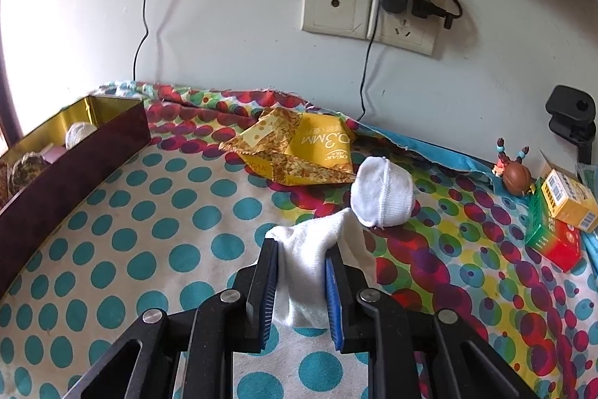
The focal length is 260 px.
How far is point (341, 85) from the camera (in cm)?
32.5
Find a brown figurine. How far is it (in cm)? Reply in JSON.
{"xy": [514, 177], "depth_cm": 23.0}
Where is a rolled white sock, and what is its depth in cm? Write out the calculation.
Pixel: (382, 192)
Edges: (350, 190), (415, 194)
Apparent size = √((415 - 350)² + (194 - 190)²) = 65 px
Real size ≈ 4.8 cm
Depth = focal length · real size / apparent size = 260 · 4.8 / 65 = 19.2 cm
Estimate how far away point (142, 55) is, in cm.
38.0
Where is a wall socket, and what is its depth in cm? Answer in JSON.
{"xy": [367, 9], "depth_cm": 24.9}
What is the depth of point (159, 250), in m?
0.165
